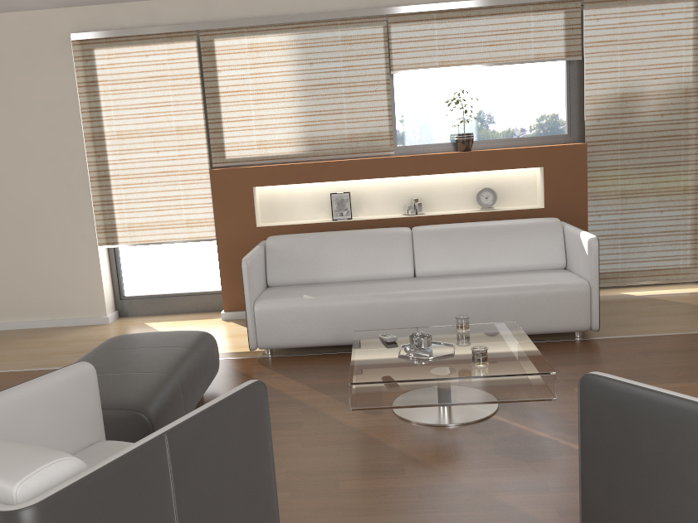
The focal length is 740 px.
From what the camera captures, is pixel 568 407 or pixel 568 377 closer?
pixel 568 407

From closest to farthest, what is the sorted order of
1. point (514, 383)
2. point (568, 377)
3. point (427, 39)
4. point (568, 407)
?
point (514, 383), point (568, 407), point (568, 377), point (427, 39)

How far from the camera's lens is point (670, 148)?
5674mm

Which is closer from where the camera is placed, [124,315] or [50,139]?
[50,139]

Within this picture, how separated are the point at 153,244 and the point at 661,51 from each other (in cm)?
418

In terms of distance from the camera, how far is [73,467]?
1651 millimetres

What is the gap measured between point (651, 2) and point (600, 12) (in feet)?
1.22

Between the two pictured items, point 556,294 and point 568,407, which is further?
point 556,294

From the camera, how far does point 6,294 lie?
607 cm

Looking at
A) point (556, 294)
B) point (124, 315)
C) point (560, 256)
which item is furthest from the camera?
point (124, 315)

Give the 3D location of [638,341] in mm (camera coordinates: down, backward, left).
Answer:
(498, -4559, -1788)

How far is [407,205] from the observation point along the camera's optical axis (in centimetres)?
598

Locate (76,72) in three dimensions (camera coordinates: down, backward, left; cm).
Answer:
(-147, -573, 212)

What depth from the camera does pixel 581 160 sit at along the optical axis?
18.5ft

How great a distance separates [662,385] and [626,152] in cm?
247

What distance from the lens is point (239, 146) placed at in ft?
19.0

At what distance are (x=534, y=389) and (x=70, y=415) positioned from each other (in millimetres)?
1900

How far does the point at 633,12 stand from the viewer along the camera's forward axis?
5.52 m

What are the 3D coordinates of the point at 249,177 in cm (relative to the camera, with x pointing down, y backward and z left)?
(-65, -574, 78)

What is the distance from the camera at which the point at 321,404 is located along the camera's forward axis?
3847 mm

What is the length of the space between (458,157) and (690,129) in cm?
177

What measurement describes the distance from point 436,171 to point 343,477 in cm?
320

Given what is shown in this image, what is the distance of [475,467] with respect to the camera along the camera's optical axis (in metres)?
2.99
